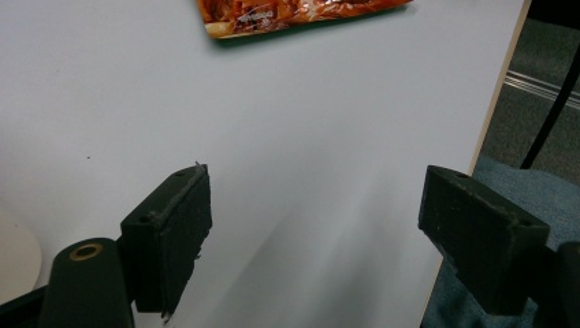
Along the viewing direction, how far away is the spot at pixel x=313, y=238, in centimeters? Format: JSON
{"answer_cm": 13.6}
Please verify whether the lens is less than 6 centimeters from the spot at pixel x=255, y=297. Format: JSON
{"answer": false}
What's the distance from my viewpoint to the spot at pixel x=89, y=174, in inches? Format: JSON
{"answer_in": 6.0}
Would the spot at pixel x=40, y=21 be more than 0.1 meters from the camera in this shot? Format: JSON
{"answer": true}
